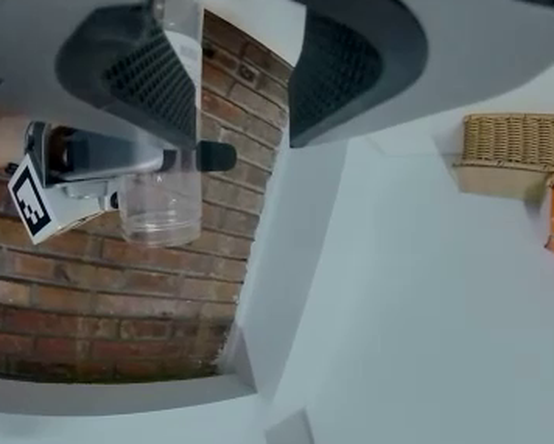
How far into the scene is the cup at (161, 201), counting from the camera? I'd say 5.2 in.
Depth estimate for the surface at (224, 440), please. 14.7 in, roughly.
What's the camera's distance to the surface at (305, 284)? Roughly 18.8 in from the viewpoint.
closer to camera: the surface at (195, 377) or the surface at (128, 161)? The surface at (128, 161) is in front.
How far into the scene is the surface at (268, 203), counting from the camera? Looks like 23.8 in.
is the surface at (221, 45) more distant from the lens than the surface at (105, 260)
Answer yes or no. Yes
